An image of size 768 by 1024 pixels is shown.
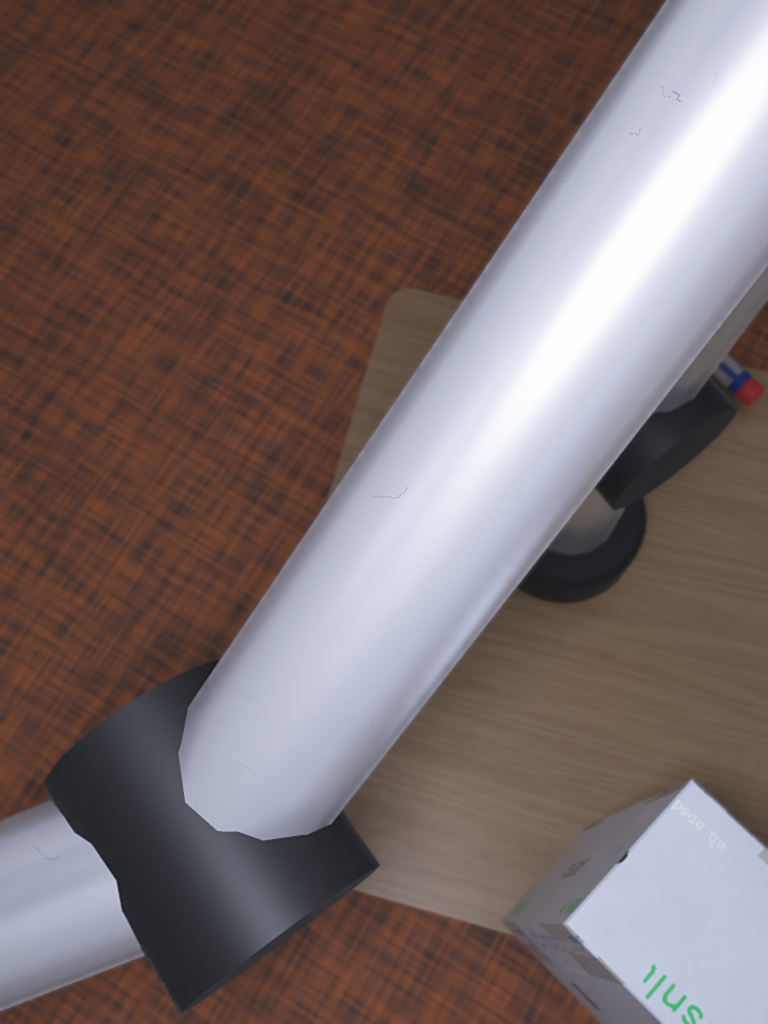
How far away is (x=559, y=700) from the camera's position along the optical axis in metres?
0.58

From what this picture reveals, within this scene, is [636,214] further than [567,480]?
No

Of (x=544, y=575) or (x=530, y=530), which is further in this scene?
(x=544, y=575)

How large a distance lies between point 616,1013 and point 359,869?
0.20 meters

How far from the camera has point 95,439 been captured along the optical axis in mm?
628

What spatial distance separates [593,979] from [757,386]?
340 millimetres

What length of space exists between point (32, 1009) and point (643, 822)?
1.043 ft

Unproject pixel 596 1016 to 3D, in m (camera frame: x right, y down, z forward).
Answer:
(0.095, 0.226, 0.519)

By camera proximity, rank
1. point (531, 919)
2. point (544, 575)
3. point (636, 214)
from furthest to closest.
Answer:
point (544, 575), point (531, 919), point (636, 214)

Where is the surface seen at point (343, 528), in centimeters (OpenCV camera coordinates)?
(-0.9, 0.4, 24.7)

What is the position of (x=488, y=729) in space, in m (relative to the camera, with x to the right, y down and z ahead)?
(0.052, 0.108, 0.574)

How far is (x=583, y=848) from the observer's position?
48.4 cm

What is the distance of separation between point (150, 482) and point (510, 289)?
0.42 meters

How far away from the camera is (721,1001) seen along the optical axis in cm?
34.3

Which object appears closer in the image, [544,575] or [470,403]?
[470,403]

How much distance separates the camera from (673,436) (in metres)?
0.41

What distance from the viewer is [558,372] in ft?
0.72

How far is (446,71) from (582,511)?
0.34m

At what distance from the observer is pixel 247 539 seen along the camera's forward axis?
1.999 ft

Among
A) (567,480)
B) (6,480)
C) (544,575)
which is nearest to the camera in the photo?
(567,480)

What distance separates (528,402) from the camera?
0.22m

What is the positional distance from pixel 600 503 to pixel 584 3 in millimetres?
389

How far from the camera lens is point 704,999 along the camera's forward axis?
1.126ft
